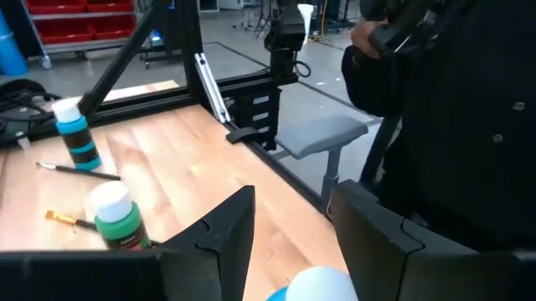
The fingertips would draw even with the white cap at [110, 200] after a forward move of 8.9 cm.
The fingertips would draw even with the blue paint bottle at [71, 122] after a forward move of 25.3 cm.
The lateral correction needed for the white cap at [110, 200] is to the left.
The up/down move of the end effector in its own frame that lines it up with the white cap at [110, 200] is 5.2 cm down.
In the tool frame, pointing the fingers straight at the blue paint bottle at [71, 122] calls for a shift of 27.6 cm to the left and 2.9 cm down.
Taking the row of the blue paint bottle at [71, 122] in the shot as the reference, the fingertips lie below it.
